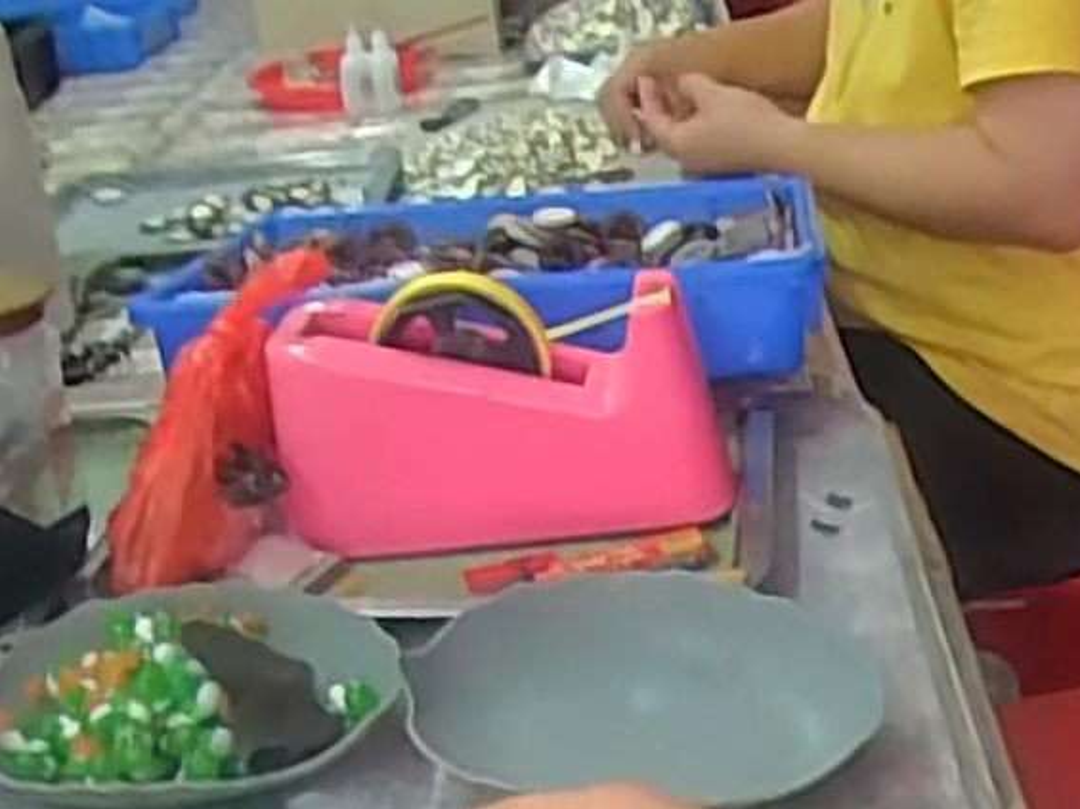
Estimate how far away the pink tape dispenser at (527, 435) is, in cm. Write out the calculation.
Edge pixels: (276, 444), (715, 403)
Physical size: about 20.4 cm
Size in pixels = sqrt((715 - 276)^2 + (444 - 403)^2) = 441 px
Focal length: about 1450 px
Depth = focal length * physical size / size in pixels = 1450 * 20.4 / 441 = 67.1 cm
